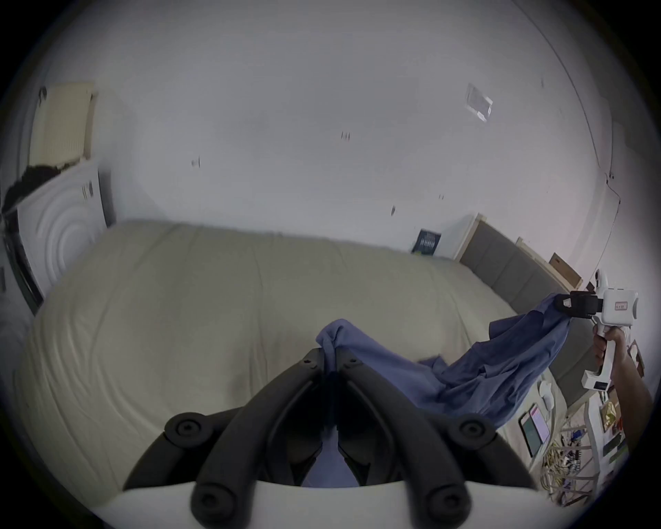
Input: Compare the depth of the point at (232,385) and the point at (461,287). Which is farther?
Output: The point at (461,287)
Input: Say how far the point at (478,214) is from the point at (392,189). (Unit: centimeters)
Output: 65.4 cm
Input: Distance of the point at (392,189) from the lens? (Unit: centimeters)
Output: 88.8 cm
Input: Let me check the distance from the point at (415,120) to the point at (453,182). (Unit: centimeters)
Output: 41.4 cm
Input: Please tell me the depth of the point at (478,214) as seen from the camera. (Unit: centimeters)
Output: 100.1 cm
